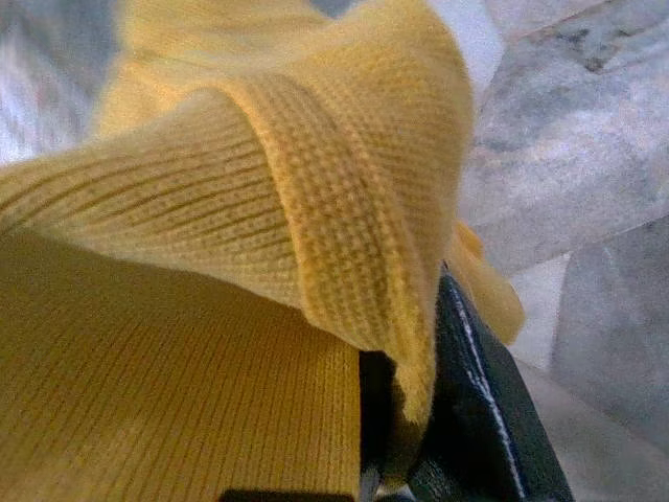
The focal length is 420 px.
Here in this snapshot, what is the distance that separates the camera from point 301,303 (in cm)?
5.9

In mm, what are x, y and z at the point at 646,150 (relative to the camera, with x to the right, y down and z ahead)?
(456, -140, 612)

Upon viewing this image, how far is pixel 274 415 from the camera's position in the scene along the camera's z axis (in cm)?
6.1

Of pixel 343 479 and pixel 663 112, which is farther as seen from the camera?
pixel 663 112

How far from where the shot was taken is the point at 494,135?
0.63 metres

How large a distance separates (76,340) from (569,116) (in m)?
0.71

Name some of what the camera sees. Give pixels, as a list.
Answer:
- yellow knit garment (209, 263)

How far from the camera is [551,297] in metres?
0.62

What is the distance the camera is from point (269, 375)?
6.4cm

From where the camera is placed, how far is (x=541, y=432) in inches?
2.45

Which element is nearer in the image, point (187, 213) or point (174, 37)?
point (187, 213)

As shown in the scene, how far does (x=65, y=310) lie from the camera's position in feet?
0.20

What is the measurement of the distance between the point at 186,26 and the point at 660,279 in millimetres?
717

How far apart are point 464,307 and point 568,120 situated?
675 mm

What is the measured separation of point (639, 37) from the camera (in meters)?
0.62

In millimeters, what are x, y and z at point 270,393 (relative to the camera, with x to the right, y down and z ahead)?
(-9, 22, 63)

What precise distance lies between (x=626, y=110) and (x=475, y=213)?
0.869 ft

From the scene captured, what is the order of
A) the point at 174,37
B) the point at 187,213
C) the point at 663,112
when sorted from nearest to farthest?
the point at 187,213
the point at 174,37
the point at 663,112
